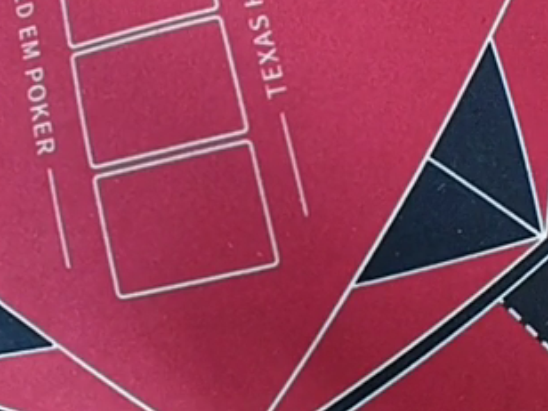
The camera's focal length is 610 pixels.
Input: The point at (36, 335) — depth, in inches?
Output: 6 inches
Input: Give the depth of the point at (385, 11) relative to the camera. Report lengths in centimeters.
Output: 17 centimeters
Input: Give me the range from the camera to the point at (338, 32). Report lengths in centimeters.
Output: 17 centimeters
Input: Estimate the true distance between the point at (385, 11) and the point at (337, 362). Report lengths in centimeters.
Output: 10 centimeters
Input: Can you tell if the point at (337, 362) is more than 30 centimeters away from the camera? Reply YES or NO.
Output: NO
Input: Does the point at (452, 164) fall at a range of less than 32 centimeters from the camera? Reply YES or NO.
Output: YES
